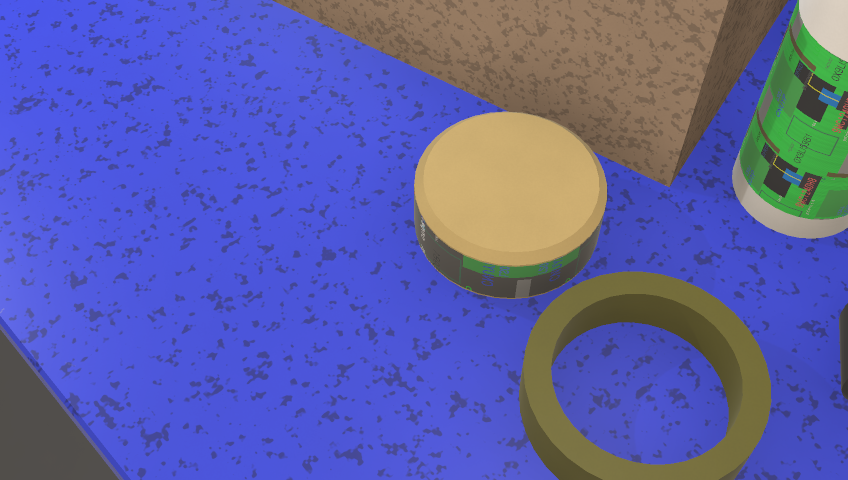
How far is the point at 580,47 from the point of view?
18.80 inches

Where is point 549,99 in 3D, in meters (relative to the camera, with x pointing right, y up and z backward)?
(0.060, 0.067, -0.515)

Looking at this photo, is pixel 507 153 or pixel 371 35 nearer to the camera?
pixel 507 153

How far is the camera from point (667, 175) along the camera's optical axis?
50.7cm

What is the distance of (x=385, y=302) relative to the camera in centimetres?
47.6

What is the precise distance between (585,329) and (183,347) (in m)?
0.17

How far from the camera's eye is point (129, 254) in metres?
0.49

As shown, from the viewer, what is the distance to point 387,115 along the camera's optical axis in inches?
21.15

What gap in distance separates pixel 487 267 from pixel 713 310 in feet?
0.31

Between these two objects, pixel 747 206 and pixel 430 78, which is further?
pixel 430 78

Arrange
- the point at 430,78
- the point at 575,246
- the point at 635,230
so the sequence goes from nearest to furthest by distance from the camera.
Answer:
the point at 575,246, the point at 635,230, the point at 430,78

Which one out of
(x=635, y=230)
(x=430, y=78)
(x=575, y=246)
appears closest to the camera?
(x=575, y=246)

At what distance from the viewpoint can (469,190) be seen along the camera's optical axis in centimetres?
46.7

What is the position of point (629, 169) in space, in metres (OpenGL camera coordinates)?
(0.099, 0.034, -0.518)

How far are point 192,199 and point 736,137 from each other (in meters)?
0.27

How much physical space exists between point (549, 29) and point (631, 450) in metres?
0.19

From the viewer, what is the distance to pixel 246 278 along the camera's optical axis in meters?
0.48

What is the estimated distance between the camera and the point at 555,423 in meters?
0.42

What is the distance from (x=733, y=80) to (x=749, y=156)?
0.213 ft

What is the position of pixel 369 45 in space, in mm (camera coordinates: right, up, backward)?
(-29, 102, -564)

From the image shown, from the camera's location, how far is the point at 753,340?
43.8cm

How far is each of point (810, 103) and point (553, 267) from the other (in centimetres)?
12.3
